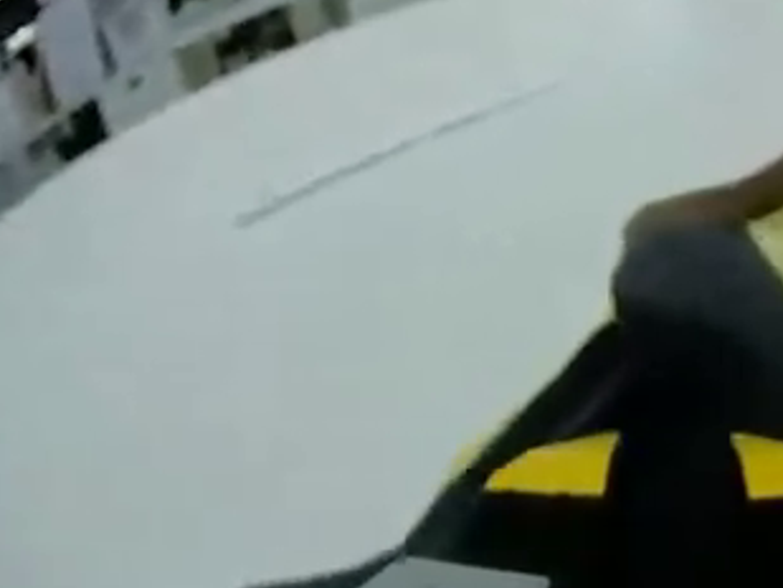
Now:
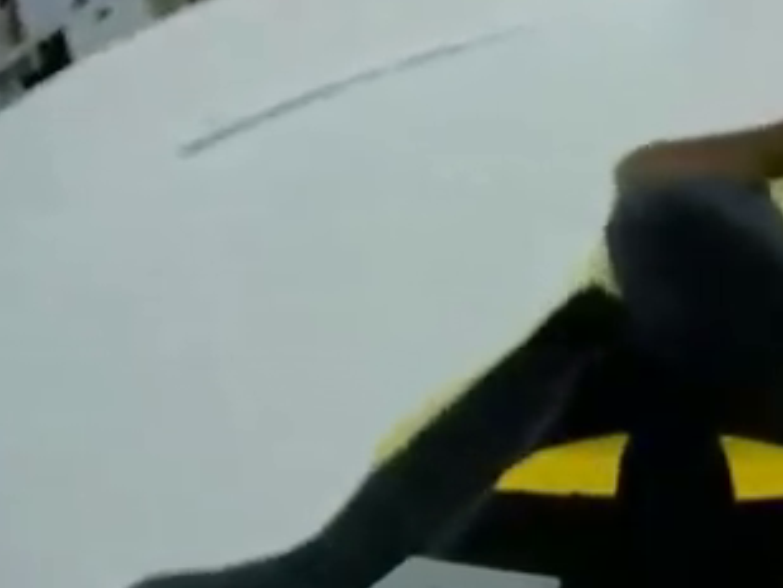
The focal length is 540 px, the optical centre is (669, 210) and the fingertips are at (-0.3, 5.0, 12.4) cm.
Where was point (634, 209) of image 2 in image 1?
[636, 259]
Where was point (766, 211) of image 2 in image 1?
[742, 250]
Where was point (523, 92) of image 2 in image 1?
[548, 154]
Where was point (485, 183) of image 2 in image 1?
[517, 241]
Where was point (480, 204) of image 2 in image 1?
[513, 260]
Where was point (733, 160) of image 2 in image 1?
[718, 209]
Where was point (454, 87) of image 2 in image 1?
[485, 154]
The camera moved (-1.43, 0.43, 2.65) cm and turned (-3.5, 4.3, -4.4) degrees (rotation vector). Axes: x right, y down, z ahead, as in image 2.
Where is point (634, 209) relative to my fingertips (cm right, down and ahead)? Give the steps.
Same point in image 1: (636, 259)
Lens distortion: small
Without the rotation = (636, 259) rotated by (3.5, -4.3, 4.4) degrees = (593, 222)
Shift in x = 593 - 634 = -41 px
Pixels from centre = 593 - 669 = -76 px
Depth = (focal length * move right - pixels from centre * move ahead) / shift = (540 * (-1.43) - (-76) * 2.65) / (-41) = (-772.2 - (-201.4)) / (-41) = -570.8 / (-41) = 13.9 cm
Right of the camera = (x - centre x) * depth / focal length = (634 - 669) * 13.9 / 540 = -0.9 cm
Down from the camera = (y - centre y) * depth / focal length = (209 - 210) * 13.9 / 540 = 0.0 cm
From the fingertips = (right, down, depth) - fingertips = (-0.9, 0.0, 13.9) - (-0.3, 5.0, 12.4) = (-0.6, -5.0, 1.5) cm
Would the fingertips close on that exact spot? no
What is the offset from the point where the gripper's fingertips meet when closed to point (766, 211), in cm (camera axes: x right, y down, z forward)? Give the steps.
Same point in image 1: (742, 250)
Lens distortion: small
Without the rotation = (742, 250) rotated by (3.5, -4.3, 4.4) degrees = (699, 221)
Shift in x = 699 - 766 = -67 px
Pixels from centre = 699 - 669 = 30 px
Depth = (focal length * move right - pixels from centre * move ahead) / shift = (540 * (-1.43) - 30 * 2.65) / (-67) = (-772.2 - 79.5) / (-67) = -851.7 / (-67) = 12.7 cm
Right of the camera = (x - centre x) * depth / focal length = (766 - 669) * 12.7 / 540 = 2.3 cm
Down from the camera = (y - centre y) * depth / focal length = (211 - 210) * 12.7 / 540 = 0.0 cm
From the fingertips = (right, down, depth) - fingertips = (2.3, 0.0, 12.7) - (-0.3, 5.0, 12.4) = (2.6, -5.0, 0.3) cm
Would the fingertips close on that exact spot? no
